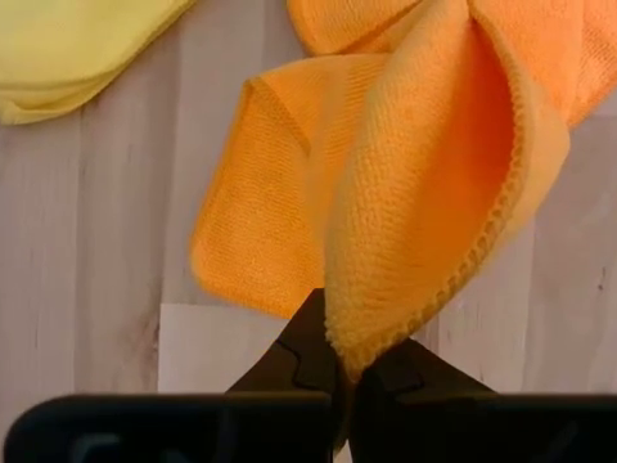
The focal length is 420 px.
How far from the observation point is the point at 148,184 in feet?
0.702

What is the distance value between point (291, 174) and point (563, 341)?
0.162 m

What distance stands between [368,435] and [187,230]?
16.2 cm

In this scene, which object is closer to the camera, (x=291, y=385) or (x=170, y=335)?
(x=291, y=385)

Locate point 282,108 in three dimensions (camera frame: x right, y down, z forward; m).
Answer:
(-0.013, -0.058, 0.198)

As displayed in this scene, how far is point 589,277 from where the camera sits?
8.35 inches

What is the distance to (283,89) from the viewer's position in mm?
196

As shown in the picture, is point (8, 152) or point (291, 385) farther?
point (8, 152)

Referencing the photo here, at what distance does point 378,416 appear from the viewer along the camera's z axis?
0.068 meters

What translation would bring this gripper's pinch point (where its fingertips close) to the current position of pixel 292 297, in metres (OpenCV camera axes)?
(-0.016, 0.013, 0.093)

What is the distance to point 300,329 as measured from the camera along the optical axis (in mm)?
80

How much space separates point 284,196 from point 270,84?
5.3cm

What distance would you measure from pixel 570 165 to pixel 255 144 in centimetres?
15.7

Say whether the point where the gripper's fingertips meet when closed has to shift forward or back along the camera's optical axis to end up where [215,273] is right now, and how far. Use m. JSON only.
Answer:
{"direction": "forward", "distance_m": 0.097}

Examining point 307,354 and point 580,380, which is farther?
point 580,380

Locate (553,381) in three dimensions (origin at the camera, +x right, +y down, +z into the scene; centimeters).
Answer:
(12.5, 7.7, 21.4)

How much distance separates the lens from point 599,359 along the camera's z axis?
0.214 m

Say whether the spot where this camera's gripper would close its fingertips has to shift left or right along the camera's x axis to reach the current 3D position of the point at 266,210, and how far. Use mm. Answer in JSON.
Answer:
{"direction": "left", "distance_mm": 29}

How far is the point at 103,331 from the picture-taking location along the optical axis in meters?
0.217

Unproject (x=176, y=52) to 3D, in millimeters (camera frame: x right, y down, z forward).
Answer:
(-67, -91, 211)

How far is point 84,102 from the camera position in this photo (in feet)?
0.689

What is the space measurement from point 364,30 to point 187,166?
11.0 centimetres

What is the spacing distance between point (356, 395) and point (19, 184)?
0.718ft

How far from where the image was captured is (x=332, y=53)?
0.202m

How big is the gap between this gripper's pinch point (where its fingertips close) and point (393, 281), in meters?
0.031
